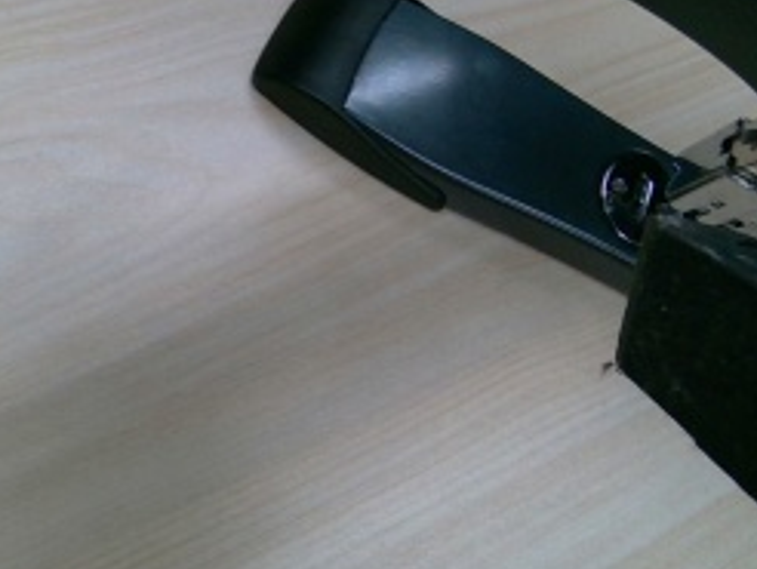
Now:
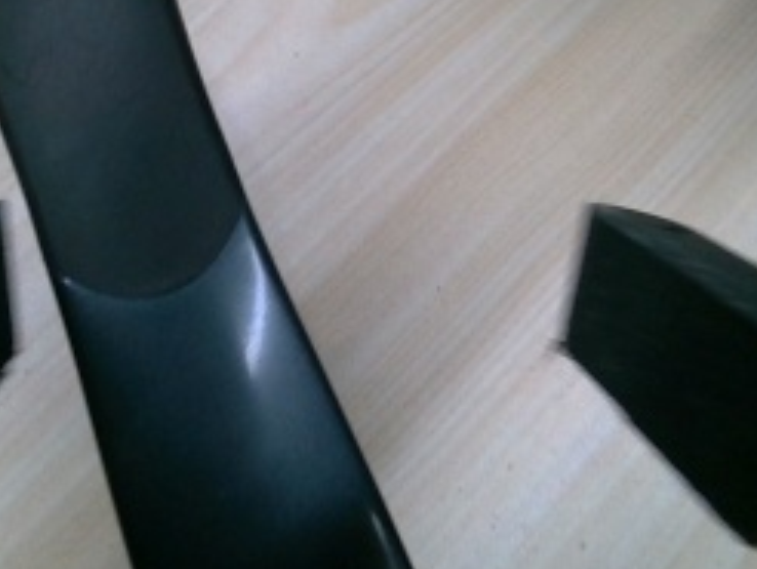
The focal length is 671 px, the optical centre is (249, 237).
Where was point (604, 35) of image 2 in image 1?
out of view
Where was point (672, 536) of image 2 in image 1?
out of view
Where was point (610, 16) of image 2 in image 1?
out of view
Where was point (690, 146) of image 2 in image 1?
out of view
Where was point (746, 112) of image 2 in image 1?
out of view
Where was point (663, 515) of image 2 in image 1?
out of view
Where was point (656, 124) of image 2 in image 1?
out of view
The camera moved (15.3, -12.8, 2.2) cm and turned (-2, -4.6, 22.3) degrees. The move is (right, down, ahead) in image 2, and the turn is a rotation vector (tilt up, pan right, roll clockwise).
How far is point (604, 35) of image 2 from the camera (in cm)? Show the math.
In image 1: out of view, so can't triangulate
Depth ≈ 20.5 cm
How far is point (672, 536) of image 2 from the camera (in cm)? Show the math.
In image 1: out of view, so can't triangulate
Depth ≈ 16.1 cm
